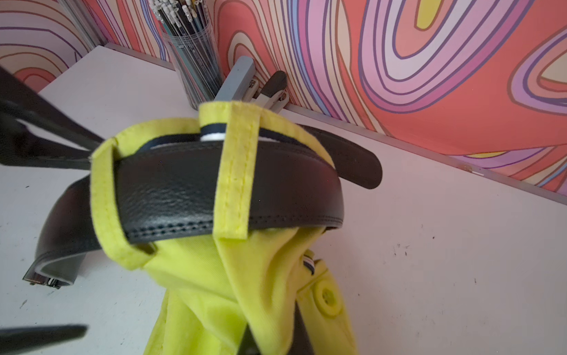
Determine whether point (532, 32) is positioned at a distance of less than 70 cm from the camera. Yes.
